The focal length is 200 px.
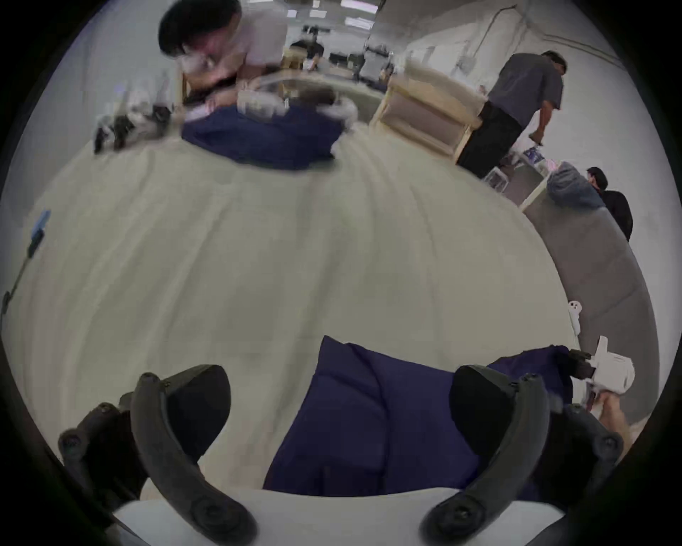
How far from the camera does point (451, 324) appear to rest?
20.1 centimetres

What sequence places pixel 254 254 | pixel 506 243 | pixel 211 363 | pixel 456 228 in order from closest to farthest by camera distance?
pixel 211 363 < pixel 254 254 < pixel 456 228 < pixel 506 243

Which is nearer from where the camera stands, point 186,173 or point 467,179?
point 186,173

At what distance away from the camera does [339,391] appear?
0.397ft

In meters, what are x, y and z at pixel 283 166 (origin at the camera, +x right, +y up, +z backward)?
(-0.083, 0.155, -0.258)

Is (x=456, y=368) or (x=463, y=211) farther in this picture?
(x=463, y=211)

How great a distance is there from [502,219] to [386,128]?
2.681ft

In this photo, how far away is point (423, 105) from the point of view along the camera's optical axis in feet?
2.298

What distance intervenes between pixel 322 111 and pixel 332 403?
0.505 m

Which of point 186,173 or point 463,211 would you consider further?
point 463,211

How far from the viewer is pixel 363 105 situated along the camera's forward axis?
1.192 m

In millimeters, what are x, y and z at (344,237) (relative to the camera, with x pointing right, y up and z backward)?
(4, 39, -217)

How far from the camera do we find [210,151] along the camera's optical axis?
0.239 m

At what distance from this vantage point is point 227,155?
237mm

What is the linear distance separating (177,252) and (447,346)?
28.4 cm

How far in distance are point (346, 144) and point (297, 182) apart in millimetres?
201

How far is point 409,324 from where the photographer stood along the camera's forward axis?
0.604ft

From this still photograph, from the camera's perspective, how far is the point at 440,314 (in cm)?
20.3

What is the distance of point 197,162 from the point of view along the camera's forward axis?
0.220m

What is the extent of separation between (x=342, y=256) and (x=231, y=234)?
4.46 inches

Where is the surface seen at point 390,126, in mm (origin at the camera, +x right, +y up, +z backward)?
(271, 815, -905)

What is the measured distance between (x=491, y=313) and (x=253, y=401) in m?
0.304

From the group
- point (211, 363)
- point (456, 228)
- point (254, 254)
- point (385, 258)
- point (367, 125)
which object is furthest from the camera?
point (367, 125)
